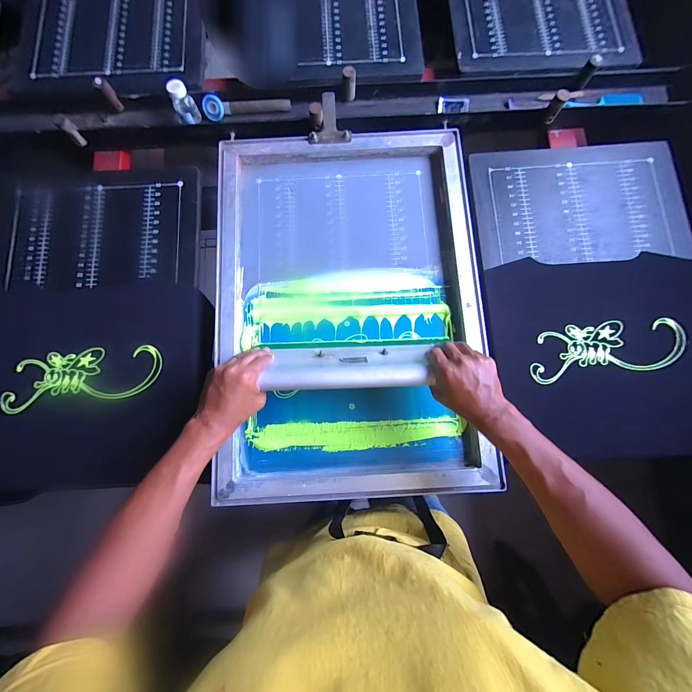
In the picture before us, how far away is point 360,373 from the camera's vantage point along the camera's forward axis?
0.422m

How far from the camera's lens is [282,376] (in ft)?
1.391

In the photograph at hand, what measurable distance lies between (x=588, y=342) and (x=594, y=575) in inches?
14.66

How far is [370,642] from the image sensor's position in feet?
0.716

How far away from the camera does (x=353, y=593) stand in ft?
0.904

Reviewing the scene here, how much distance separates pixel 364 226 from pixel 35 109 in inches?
30.80

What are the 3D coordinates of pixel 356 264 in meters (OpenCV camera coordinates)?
(0.019, -0.154, 0.558)

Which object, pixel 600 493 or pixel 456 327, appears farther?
pixel 456 327

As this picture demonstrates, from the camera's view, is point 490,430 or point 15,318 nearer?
point 490,430

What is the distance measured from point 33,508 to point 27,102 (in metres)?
1.583

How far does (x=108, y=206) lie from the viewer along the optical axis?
580 mm

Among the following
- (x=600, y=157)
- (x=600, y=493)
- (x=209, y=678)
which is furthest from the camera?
(x=600, y=157)

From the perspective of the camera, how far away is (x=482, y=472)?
0.473 m

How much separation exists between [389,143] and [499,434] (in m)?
0.549

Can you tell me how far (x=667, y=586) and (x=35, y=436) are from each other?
86.7 cm

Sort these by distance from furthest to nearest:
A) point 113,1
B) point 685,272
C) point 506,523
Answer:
1. point 506,523
2. point 113,1
3. point 685,272

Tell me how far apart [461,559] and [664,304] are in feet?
1.841

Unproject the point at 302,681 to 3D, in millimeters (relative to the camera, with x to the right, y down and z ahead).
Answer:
(-29, 222, 196)

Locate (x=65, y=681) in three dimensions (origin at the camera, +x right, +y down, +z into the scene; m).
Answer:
(-0.214, 0.256, 0.226)

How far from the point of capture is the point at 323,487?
0.467 meters

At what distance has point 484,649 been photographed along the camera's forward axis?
20.3cm

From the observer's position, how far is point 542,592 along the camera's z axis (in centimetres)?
103.8

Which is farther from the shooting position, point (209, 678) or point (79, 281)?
point (79, 281)
